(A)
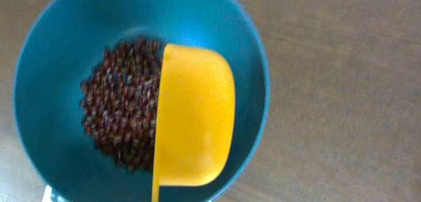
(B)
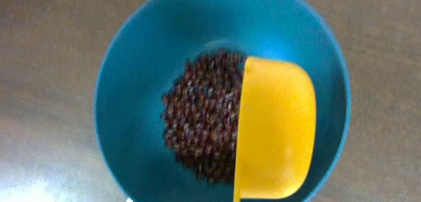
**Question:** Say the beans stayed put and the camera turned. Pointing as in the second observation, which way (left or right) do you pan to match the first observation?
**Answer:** right

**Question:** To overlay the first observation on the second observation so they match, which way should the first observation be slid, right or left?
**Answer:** right

